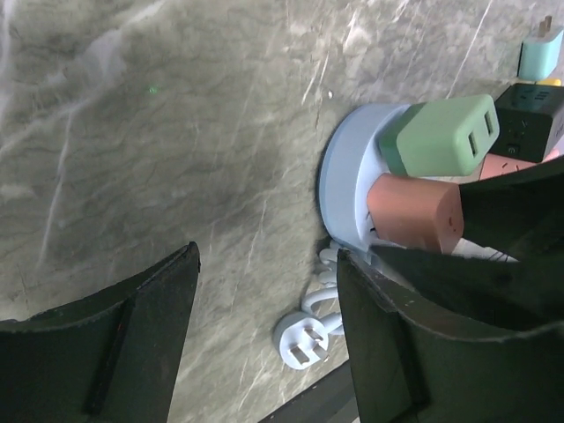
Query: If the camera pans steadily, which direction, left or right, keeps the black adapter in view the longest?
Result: right
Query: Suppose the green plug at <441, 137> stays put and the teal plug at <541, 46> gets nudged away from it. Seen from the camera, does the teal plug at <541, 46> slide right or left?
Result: right
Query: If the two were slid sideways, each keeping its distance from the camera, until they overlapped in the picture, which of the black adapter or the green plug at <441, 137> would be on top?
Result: the green plug
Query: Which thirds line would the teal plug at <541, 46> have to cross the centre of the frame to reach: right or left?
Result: left
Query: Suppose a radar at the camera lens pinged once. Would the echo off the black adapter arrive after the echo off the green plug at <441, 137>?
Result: yes
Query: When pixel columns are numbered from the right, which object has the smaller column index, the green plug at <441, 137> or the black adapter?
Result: the black adapter
